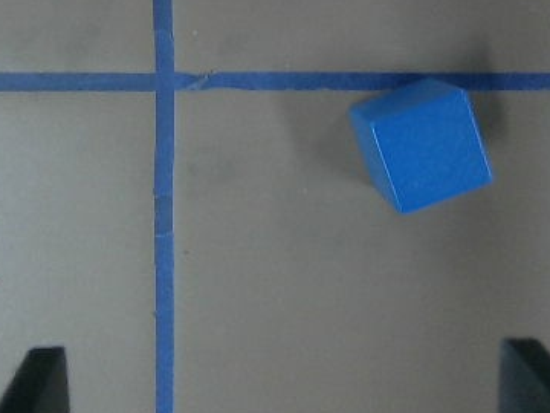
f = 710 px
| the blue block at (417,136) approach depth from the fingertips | 18 centimeters. |
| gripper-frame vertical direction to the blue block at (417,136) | Up. |
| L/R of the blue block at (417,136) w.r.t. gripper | Right. |
